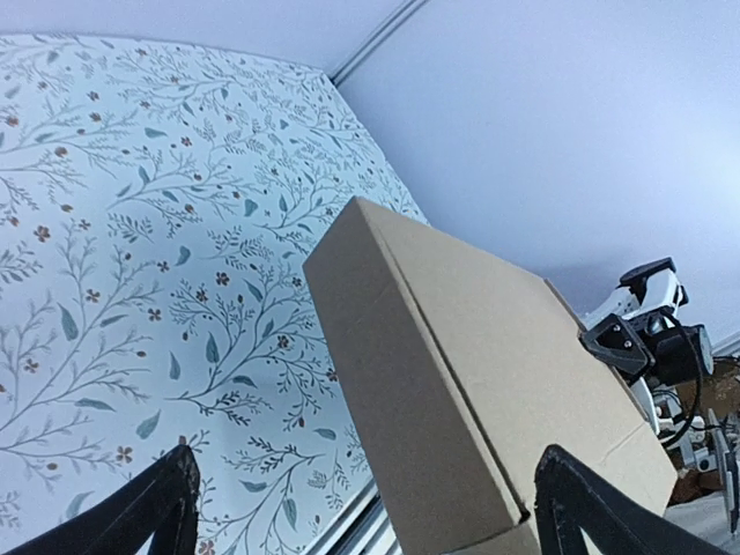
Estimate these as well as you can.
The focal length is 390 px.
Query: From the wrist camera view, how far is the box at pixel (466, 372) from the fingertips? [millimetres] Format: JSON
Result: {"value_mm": 77}
